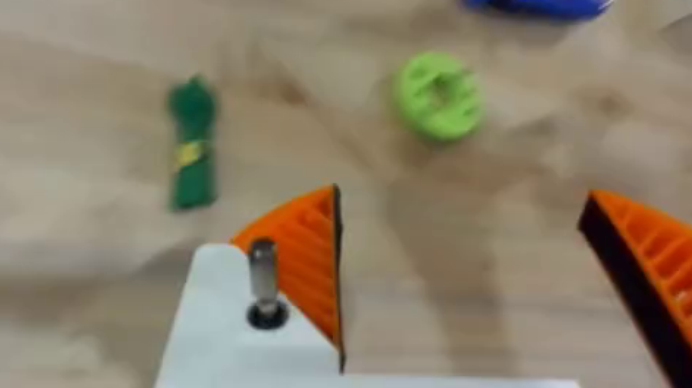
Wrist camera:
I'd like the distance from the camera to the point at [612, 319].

The estimated depth of the point at [612, 319] from the camera is 582 mm.

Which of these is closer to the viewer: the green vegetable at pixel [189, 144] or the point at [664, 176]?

When the green vegetable at pixel [189, 144] and the point at [664, 176] are compared by distance to the camera, the closer is the green vegetable at pixel [189, 144].

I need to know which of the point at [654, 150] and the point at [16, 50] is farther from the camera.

Depth comparison of the point at [654, 150] and the point at [16, 50]: the farther is the point at [654, 150].

